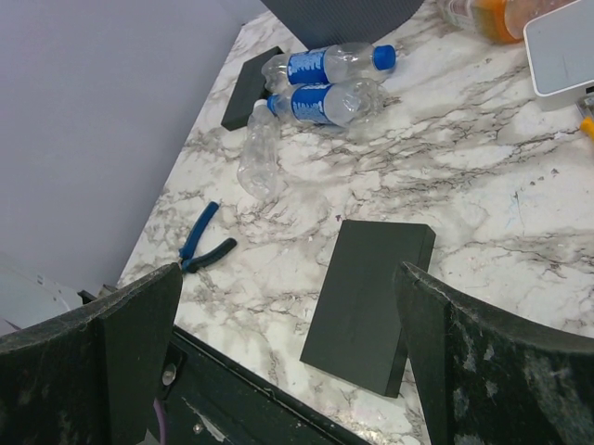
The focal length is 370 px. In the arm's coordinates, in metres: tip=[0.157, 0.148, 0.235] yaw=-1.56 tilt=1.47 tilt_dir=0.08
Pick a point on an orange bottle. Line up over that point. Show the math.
Orange bottle: pixel (499, 20)
Spot straight below the gripper: (462, 365)
Error right in the image: about 0.132 m
Error up in the image: about 0.308 m
Image right, in the arm's axes = (cos(yaw), sin(yaw)) = (cos(-1.56), sin(-1.56)) = (0.011, -1.000)
Image up, in the arm's axes = (-sin(yaw), cos(yaw)) = (1.000, 0.011)
Move = error right * image right + error up * image up = 0.132 * (0.011, -1.000) + 0.308 * (1.000, 0.011) = (0.309, -0.129) m
Goal = tip + move = (0.157, 0.148) + (0.309, -0.129) = (0.466, 0.019) m
Length of the move = sqrt(0.309^2 + (-0.129)^2) = 0.335 m
Lined up to begin with (within 0.02 m)? 0.335 >= 0.02, so no
